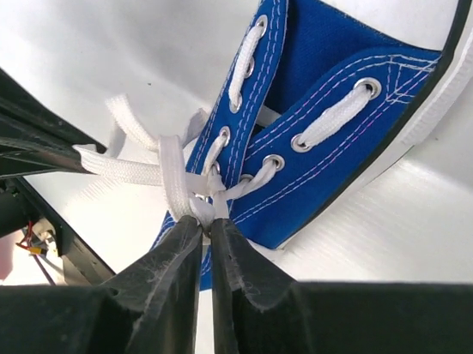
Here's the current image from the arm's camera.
How much left-right adjustment before the fingers are lined up with the shoe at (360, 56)? Use cm. Around 5.6 centimetres to the right.
How far does the hand have to reach forward to get level with the shoe? Use cm. Something like 3.8 centimetres.
